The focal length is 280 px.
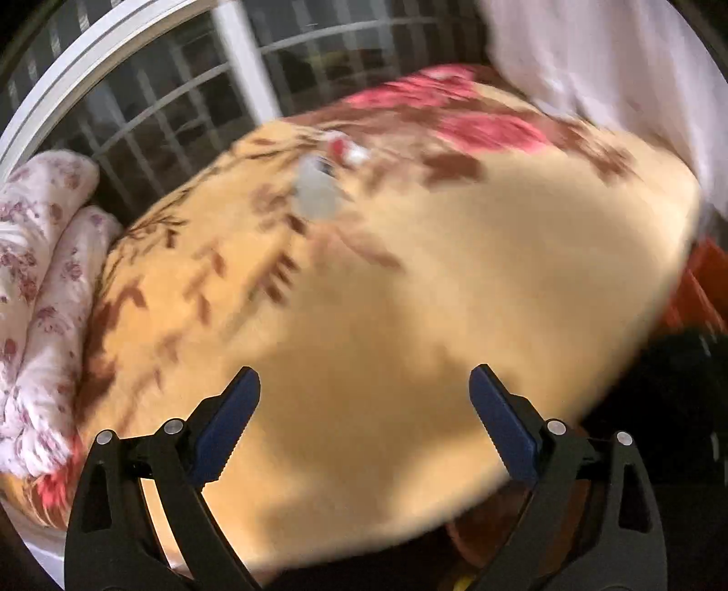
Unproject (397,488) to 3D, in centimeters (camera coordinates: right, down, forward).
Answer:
(1.7, 10.3, 12.3)

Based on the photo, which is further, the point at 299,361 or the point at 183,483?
the point at 299,361

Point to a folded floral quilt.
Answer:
(41, 295)

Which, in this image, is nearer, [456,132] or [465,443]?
[465,443]

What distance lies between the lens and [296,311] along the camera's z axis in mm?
212

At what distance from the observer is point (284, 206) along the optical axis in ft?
1.06

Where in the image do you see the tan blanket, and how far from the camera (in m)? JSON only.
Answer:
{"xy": [410, 319], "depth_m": 0.180}

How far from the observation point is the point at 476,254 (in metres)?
0.21

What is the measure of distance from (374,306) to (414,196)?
0.551 ft

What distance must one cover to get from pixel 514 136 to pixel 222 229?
1.534 feet

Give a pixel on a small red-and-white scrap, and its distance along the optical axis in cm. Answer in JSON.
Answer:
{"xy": [347, 149], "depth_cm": 34.3}

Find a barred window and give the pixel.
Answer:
(159,114)

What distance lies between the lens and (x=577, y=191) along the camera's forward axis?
9.29 inches

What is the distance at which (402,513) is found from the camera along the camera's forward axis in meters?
0.12

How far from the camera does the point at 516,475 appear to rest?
2.49 inches

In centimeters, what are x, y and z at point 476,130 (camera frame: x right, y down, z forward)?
(18.3, -27.4, 38.1)

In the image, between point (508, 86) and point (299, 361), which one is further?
point (508, 86)

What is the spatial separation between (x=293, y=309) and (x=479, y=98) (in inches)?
24.35

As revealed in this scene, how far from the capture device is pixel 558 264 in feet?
0.59

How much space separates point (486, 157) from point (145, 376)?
1.589 ft

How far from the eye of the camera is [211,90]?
1.606 ft
